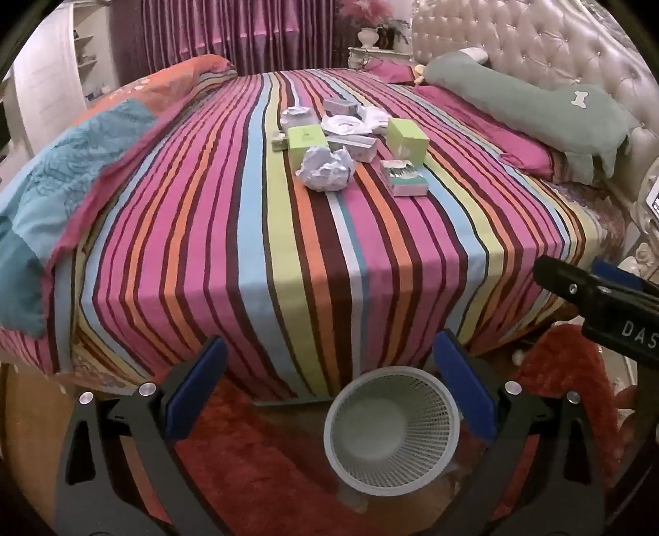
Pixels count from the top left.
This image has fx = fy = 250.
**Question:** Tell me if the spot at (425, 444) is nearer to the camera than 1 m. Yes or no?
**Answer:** Yes.

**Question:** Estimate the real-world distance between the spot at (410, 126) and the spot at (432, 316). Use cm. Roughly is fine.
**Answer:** Estimated: 31 cm.

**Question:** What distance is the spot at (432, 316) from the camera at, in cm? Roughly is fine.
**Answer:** Looks like 32 cm.

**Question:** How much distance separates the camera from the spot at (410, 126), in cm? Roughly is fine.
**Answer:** The camera is 37 cm from the spot at (410, 126).

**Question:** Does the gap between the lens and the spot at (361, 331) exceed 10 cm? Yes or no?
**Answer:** Yes.

